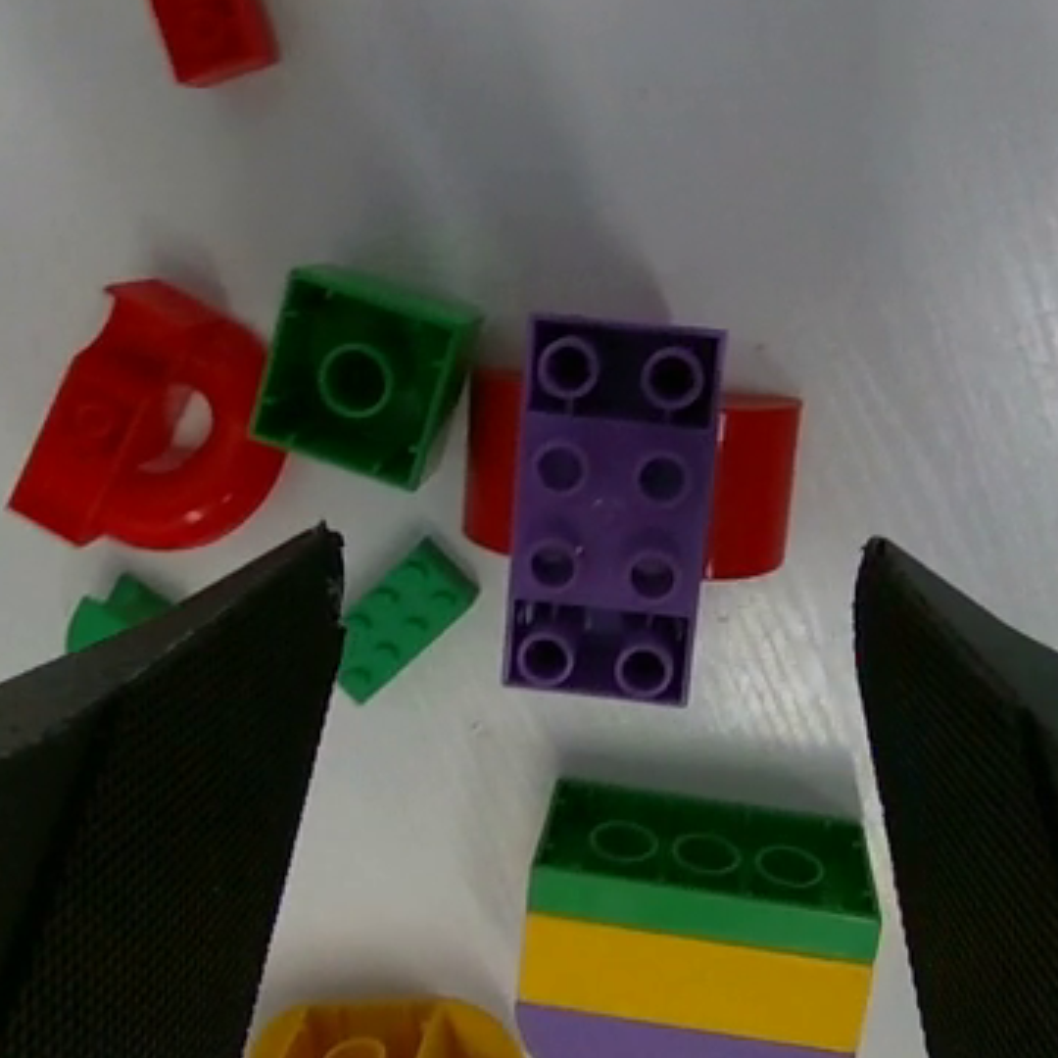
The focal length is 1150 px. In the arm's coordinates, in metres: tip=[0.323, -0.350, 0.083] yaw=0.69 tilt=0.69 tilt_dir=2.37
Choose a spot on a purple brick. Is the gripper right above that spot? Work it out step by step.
Purple brick: at (615, 506)
Going straight down, the gripper lands at: (625, 495)
Offset right in the picture ≈ -0.001 m
Offset up in the picture ≈ -0.002 m
Picture right, in the arm's axes = (cos(yaw), sin(yaw)) = (cos(0.69), sin(0.69)) = (0.771, 0.637)
Picture up, in the arm's axes = (-sin(yaw), cos(yaw)) = (-0.637, 0.771)
Move = offset right × picture right + offset up × picture up = -0.001 × (0.771, 0.637) + (-0.002) × (-0.637, 0.771) = (0.001, -0.002) m
New position = tip + move = (0.323, -0.350) + (0.001, -0.002) = (0.324, -0.352) m
Length of the move = √(0.001² + (-0.002)²) = 0.002 m
Lined up (within 0.02 m)? 0.002 < 0.02, so yes
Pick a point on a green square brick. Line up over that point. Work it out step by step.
Green square brick: at (365, 374)
Going straight down, the gripper lands at: (625, 495)
Offset right in the picture ≈ -0.048 m
Offset up in the picture ≈ 0.015 m
Picture right, in the arm's axes = (cos(yaw), sin(yaw)) = (cos(0.69), sin(0.69)) = (0.771, 0.637)
Picture up, in the arm's axes = (-sin(yaw), cos(yaw)) = (-0.637, 0.771)
Move = offset right × picture right + offset up × picture up = -0.048 × (0.771, 0.637) + 0.015 × (-0.637, 0.771) = (-0.047, -0.019) m
New position = tip + move = (0.323, -0.350) + (-0.047, -0.019) = (0.276, -0.369) m
Length of the move = √((-0.047)² + (-0.019)²) = 0.051 m
Lined up before the move (within 0.02 m)? 0.051 ≥ 0.02, so no
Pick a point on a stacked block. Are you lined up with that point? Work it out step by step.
Stacked block: at (697, 947)
Going straight down, the gripper lands at: (625, 495)
Offset right in the picture ≈ 0.013 m
Offset up in the picture ≈ -0.086 m
Picture right, in the arm's axes = (cos(yaw), sin(yaw)) = (cos(0.69), sin(0.69)) = (0.771, 0.637)
Picture up, in the arm's axes = (-sin(yaw), cos(yaw)) = (-0.637, 0.771)
Move = offset right × picture right + offset up × picture up = 0.013 × (0.771, 0.637) + (-0.086) × (-0.637, 0.771) = (0.065, -0.058) m
New position = tip + move = (0.323, -0.350) + (0.065, -0.058) = (0.388, -0.408) m
Length of the move = √(0.065² + (-0.058)²) = 0.087 m
Lined up (within 0.02 m)? 0.087 ≥ 0.02, so no
